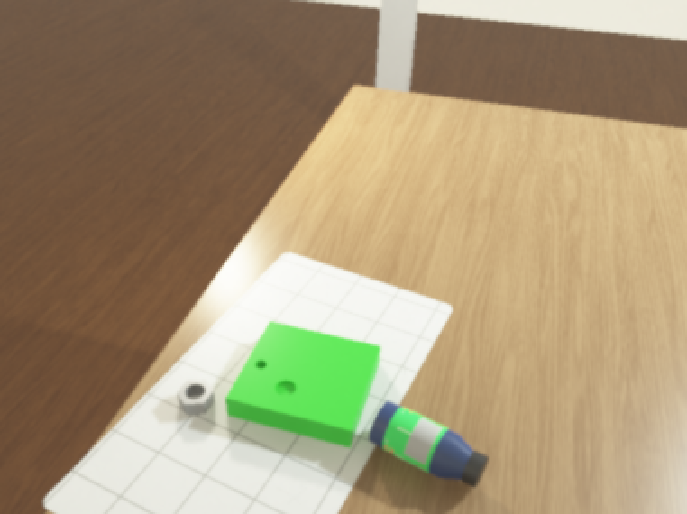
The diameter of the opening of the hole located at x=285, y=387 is 2.1 centimeters.
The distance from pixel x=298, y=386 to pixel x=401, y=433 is 11.7 centimeters.
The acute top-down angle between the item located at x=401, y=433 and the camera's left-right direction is 32°.
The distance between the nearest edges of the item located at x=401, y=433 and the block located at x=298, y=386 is 1.6 centimeters.
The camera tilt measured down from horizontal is 36°.
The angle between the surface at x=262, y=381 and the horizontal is 0°.
